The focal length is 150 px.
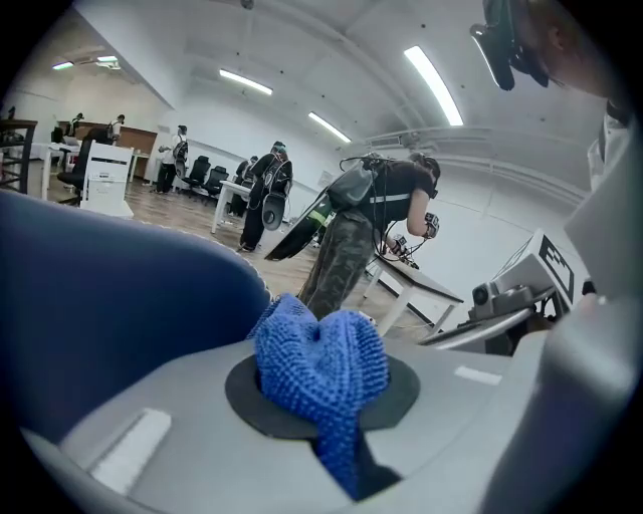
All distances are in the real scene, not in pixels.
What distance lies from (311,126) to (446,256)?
187.49 inches

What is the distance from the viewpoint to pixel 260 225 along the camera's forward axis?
1.883 m

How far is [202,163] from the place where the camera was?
3173mm

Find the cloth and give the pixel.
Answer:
(322,366)

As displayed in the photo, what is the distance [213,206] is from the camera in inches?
128.51

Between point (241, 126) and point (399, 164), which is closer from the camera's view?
point (399, 164)

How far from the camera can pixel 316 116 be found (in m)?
2.662

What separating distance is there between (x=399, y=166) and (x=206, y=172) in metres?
4.720

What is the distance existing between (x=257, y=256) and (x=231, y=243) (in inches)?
17.62

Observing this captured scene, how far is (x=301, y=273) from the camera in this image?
6.837ft

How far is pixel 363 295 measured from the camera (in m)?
2.313

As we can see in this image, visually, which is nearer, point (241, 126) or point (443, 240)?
point (443, 240)

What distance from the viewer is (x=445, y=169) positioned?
2.385 meters

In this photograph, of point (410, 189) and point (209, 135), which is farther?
point (209, 135)

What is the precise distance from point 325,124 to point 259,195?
2699 mm

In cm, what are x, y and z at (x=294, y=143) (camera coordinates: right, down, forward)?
(-63.6, -329.8, 390.3)

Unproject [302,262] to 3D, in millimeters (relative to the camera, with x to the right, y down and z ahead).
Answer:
(-220, 151, 2463)

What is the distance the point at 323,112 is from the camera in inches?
121.16
